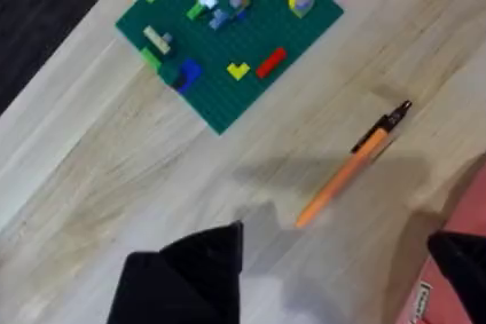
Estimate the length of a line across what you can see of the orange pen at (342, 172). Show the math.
Physical size ~ 14.4 cm
Edge pixels: (296, 223), (409, 101)
Size in pixels = sqrt((409 - 296)**2 + (223 - 101)**2) = 166 px
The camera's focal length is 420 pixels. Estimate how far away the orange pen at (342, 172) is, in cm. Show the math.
Distance from the camera = focal length * physical size / size in pixels = 420 * 14.4 / 166 = 36.4 cm
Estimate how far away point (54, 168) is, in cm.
42.8
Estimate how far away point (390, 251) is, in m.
0.365
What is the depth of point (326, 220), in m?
0.377
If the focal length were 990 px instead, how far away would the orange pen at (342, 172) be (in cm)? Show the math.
Distance from the camera = focal length * physical size / size in pixels = 990 * 14.4 / 166 = 85.9 cm
